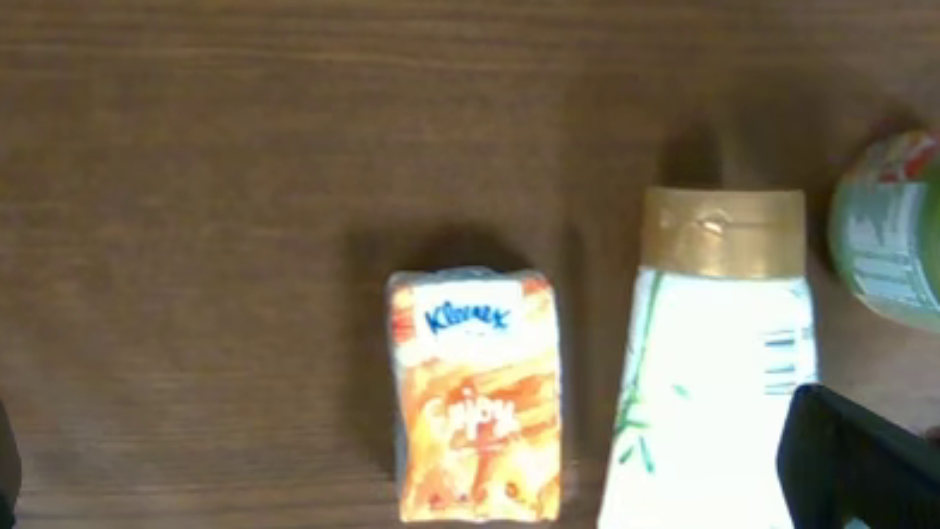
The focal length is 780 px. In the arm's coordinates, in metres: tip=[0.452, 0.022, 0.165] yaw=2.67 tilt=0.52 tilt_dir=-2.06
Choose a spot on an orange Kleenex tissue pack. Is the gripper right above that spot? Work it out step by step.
Orange Kleenex tissue pack: pixel (474, 314)
Where the gripper would land: (394, 299)
Error right in the image: about 0.026 m
Error up in the image: about -0.004 m
Image right, in the arm's axes = (cos(yaw), sin(yaw)) = (cos(2.67), sin(2.67)) = (-0.891, 0.454)
Image up, in the arm's axes = (-sin(yaw), cos(yaw)) = (-0.454, -0.891)
Move = error right * image right + error up * image up = 0.026 * (-0.891, 0.454) + (-0.004) * (-0.454, -0.891) = (-0.021, 0.015) m
Goal = tip + move = (0.452, 0.022) + (-0.021, 0.015) = (0.431, 0.037) m
Distance to move = sqrt((-0.021)^2 + 0.015^2) = 0.026 m
Lined up (within 0.02 m)? 0.026 >= 0.02, so no
